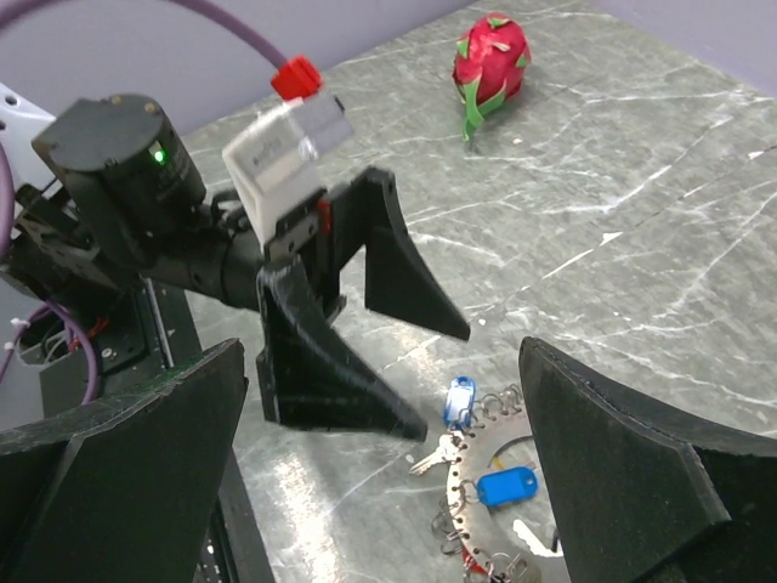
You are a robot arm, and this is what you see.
| required lateral move for the blue-tagged key near (514, 485) | Right. |
| the silver key near (446, 452) lateral displacement from the gripper axis | Right by 45 mm. |
| the blue-tagged key near (514, 485) along-axis offset from fingertips | 36 mm. |
| fingertips to the silver key near (446, 452) along approach axis | 66 mm. |
